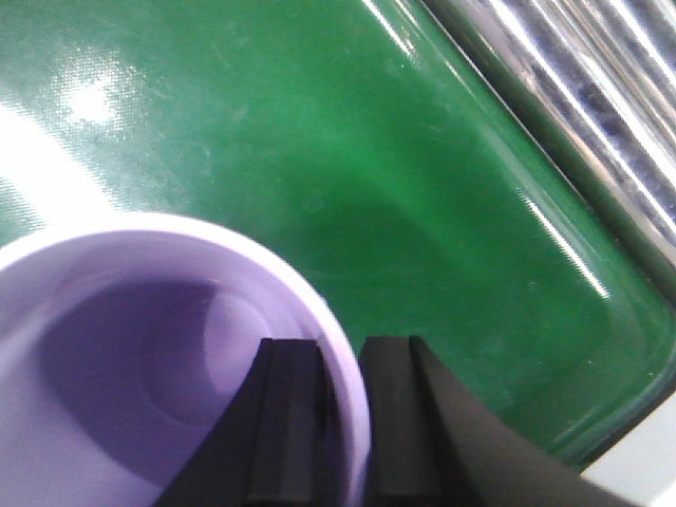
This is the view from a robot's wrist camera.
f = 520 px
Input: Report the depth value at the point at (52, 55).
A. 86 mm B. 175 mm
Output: B
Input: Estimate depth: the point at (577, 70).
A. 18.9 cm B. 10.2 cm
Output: A
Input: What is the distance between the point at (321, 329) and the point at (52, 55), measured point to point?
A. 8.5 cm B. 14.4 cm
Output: B
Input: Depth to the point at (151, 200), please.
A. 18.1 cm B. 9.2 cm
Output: A
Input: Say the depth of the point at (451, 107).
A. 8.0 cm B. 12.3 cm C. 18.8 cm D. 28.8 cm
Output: C
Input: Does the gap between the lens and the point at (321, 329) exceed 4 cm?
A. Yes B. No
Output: A
